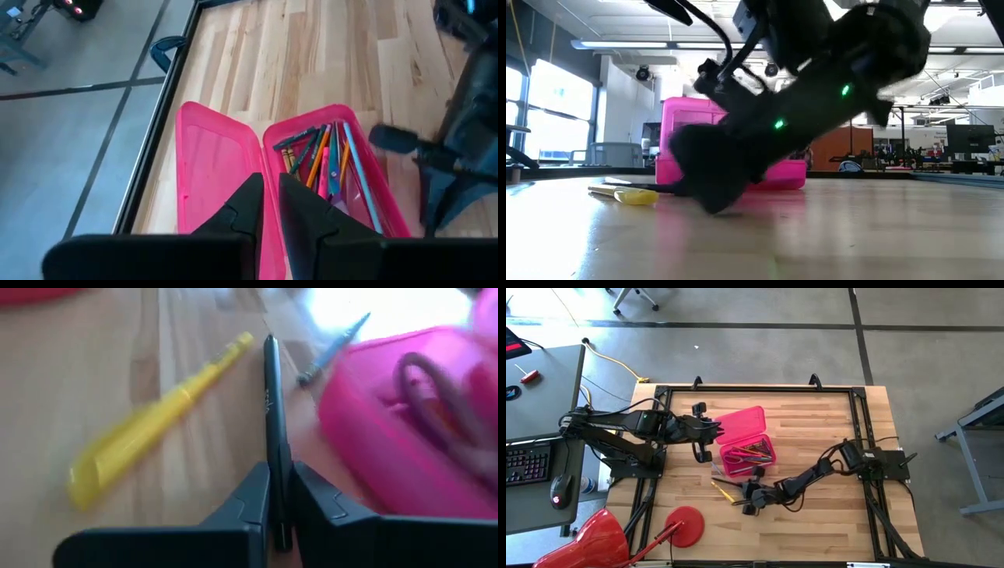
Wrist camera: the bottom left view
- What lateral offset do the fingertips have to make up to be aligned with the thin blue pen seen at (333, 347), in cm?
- right: 5.4cm
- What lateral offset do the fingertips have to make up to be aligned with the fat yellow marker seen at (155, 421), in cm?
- left: 5.5cm
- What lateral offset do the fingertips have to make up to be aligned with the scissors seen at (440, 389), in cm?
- right: 9.0cm
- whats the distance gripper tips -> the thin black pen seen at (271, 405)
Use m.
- approx. 0.039m
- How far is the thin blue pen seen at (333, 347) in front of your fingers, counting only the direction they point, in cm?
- approx. 11.9cm
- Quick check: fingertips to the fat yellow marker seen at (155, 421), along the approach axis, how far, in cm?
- approx. 1.3cm
